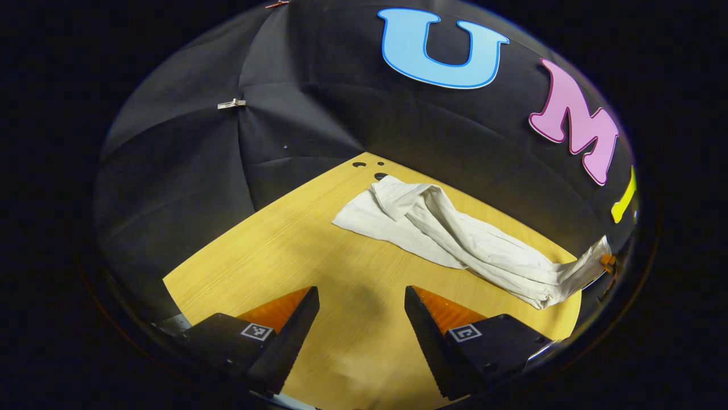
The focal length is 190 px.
Prompt: Check which of the wooden table at column 284, row 250 and the surface at column 445, row 235 is farther from the camera.
A) the surface at column 445, row 235 B) the wooden table at column 284, row 250
Response: A) the surface at column 445, row 235

Prompt: From this vantage point, how far off is the surface at column 488, row 259?
A) 35.4cm B) 22.8cm
Response: A) 35.4cm

Prompt: What distance is the surface at column 438, row 336 from the camera at?
A) 7.2cm B) 4.6cm C) 11.3cm D) 17.8cm
Response: A) 7.2cm

Prompt: Depth estimate for the surface at column 305, row 80, please.
A) 25.5cm B) 46.3cm
Response: B) 46.3cm

Prompt: Between the surface at column 255, row 202 and the surface at column 249, row 161, which is further from where the shot was taken?
A) the surface at column 249, row 161 B) the surface at column 255, row 202
Response: B) the surface at column 255, row 202

